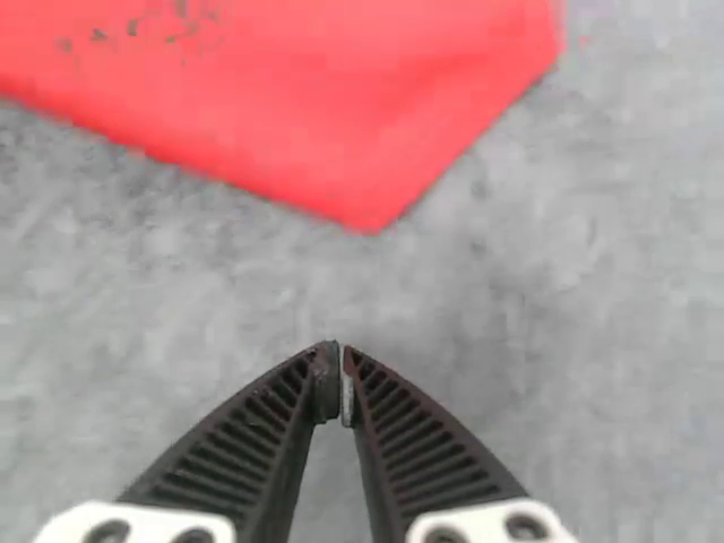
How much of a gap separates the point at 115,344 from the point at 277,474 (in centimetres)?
8.3

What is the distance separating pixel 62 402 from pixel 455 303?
12.4cm

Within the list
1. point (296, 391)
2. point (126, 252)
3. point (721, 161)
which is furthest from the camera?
point (721, 161)

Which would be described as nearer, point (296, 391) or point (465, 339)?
point (296, 391)

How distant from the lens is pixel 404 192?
0.601 ft

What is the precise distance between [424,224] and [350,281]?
0.04 m

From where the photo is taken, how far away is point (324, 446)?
15.7 cm

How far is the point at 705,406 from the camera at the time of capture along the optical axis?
0.643 feet

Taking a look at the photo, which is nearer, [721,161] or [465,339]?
[465,339]

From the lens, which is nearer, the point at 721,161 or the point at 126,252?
the point at 126,252

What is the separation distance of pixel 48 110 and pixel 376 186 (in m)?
0.10

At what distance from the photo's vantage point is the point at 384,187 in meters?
0.18

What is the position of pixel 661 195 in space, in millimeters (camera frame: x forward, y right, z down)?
(216, 128, -30)

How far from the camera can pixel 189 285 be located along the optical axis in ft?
0.52

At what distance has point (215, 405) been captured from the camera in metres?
0.15

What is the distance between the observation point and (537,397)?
180mm

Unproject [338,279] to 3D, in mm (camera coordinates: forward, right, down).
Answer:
(173, -6, 4)

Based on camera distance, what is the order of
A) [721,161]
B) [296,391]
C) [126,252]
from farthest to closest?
[721,161], [126,252], [296,391]

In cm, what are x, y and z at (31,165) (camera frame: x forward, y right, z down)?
(15.5, -9.8, -3.1)

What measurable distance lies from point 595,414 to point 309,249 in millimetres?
117

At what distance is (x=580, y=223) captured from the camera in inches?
7.98

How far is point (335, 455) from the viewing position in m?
0.16

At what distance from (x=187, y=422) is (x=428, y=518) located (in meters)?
0.10
